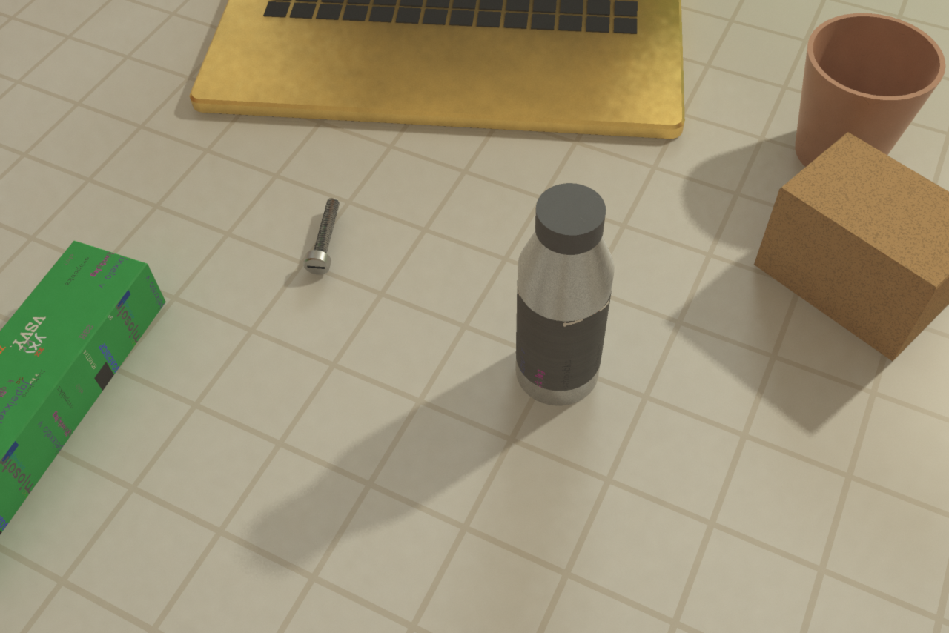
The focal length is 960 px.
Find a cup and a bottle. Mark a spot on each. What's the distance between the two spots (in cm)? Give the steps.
Cup: pixel (867, 69), depth ~ 58.5 cm
Bottle: pixel (563, 296), depth ~ 42.7 cm
Gap across the image ~ 24.6 cm
Depth gap = 58.5 - 42.7 = 15.8 cm
Straight-line distance = sqrt(gap across the image**2 + depth gap**2) = sqrt(24.6**2 + 15.8**2) = 29.2 cm
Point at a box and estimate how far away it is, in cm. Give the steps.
Position in the image: (862, 244)
Opposite edges: (819, 310), (916, 171)
Size in pixels = sqrt((916 - 819)**2 + (310 - 171)**2) = 169 px
Actual size ~ 8.7 cm
Distance = focal length * actual size / size in pixels = 960 * 8.7 / 169 = 49.4 cm
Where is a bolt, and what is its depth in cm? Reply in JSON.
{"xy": [319, 254], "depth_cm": 54.6}
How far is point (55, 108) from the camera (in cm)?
64.6
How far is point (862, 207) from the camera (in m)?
0.491
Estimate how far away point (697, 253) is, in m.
0.559
